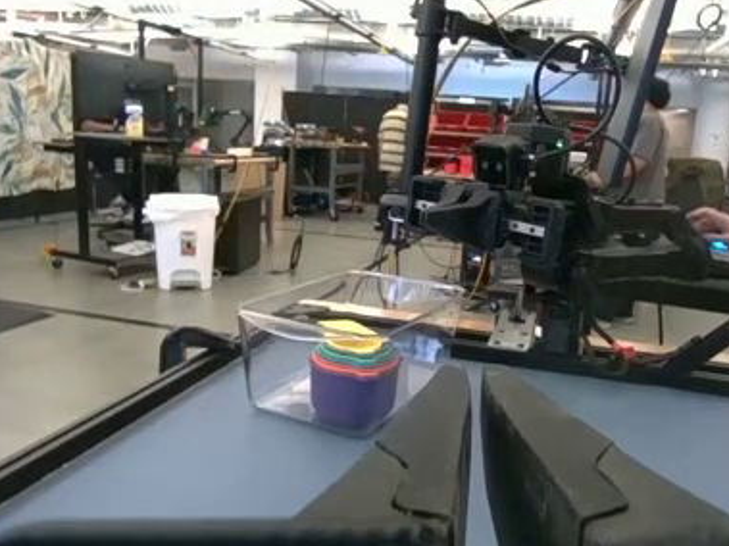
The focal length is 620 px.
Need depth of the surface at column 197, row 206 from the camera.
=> 13.5 ft.
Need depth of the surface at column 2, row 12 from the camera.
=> 18.5 ft.
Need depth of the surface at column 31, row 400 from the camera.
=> 8.2 ft.
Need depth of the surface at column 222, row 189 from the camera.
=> 16.1 ft.
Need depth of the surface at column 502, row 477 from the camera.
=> 0.3 ft.
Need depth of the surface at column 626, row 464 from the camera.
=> 0.2 ft.
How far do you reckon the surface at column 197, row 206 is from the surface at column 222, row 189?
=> 2.7 ft.
